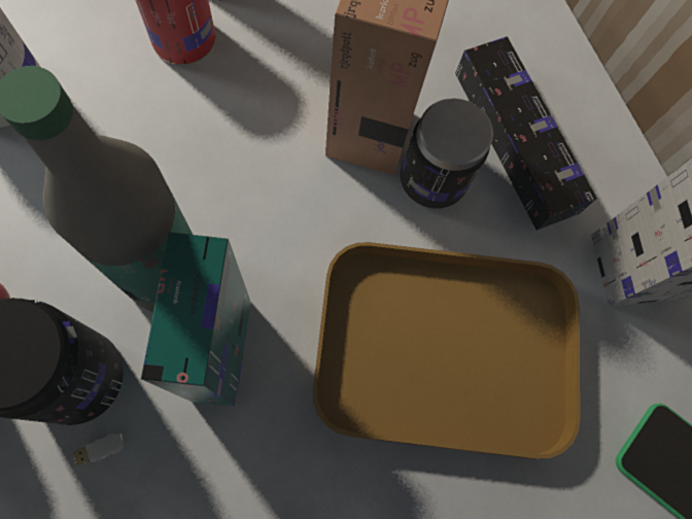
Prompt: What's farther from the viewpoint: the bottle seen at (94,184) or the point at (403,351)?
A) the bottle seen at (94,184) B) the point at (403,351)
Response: B) the point at (403,351)

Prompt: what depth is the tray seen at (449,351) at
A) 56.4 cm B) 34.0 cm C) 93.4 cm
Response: A) 56.4 cm

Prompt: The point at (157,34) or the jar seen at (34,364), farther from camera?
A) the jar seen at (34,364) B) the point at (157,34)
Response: B) the point at (157,34)

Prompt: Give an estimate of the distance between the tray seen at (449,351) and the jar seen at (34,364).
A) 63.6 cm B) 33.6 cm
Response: B) 33.6 cm

